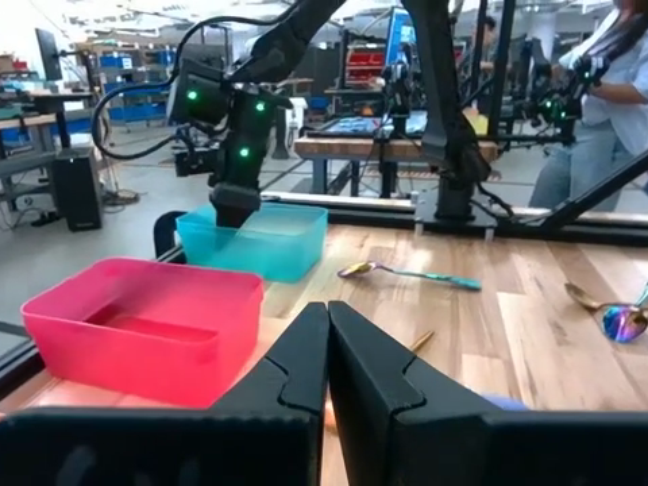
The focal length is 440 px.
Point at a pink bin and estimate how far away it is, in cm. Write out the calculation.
Position in the image: (118, 342)
Endpoints: (24, 314), (254, 345)
Size in the image = √((254 − 24)² + (345 − 314)²) = 232 px
Actual size ≈ 19.5 cm
Distance = focal length × actual size / size in the image = 440 × 19.5 / 232 = 37.0 cm
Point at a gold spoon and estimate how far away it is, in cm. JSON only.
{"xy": [594, 305], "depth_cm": 47.9}
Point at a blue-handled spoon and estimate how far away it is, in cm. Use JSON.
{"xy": [358, 269], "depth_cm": 56.4}
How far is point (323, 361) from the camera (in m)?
0.073
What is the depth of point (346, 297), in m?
0.515
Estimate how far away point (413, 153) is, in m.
1.648
